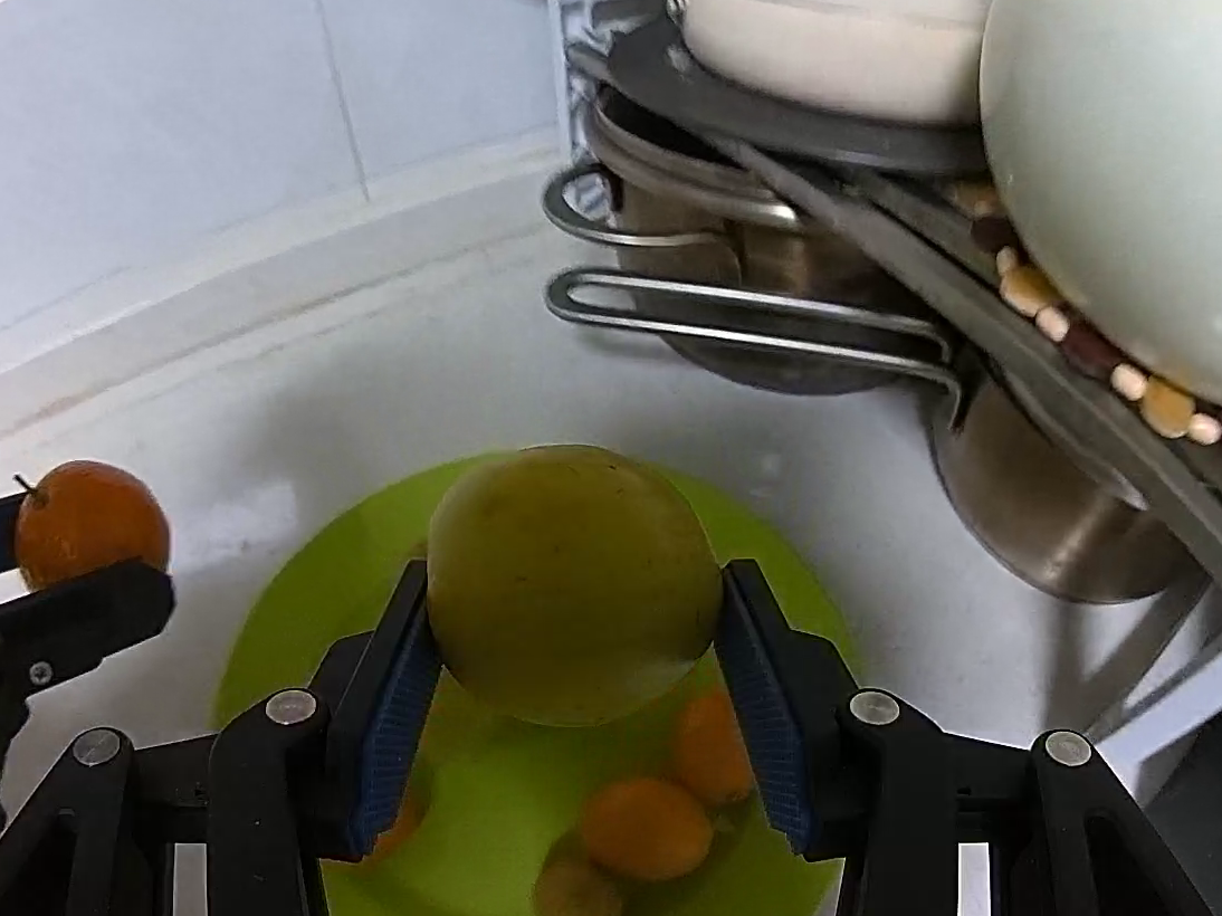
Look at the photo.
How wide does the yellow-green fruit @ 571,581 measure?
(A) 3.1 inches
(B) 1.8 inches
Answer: (B) 1.8 inches
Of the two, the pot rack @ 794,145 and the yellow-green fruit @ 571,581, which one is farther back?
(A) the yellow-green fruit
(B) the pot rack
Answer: (B) the pot rack
